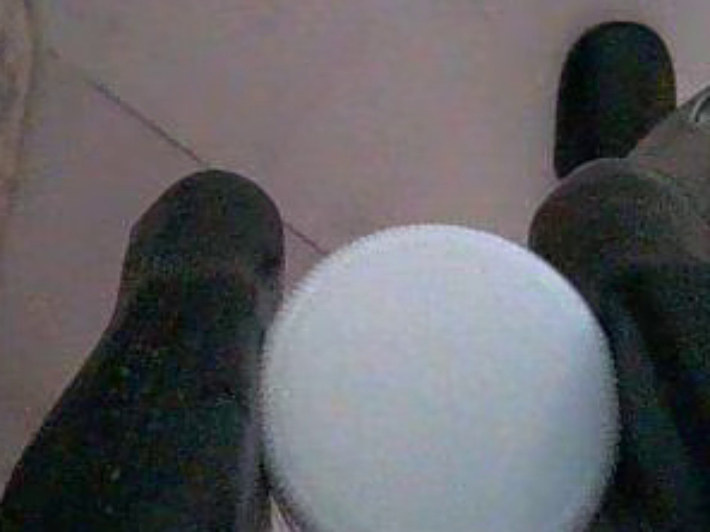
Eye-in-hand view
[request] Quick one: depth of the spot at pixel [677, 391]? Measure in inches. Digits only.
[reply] 2.8
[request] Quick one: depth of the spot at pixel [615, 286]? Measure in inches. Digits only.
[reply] 3.2
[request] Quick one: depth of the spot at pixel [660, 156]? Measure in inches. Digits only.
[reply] 12.9
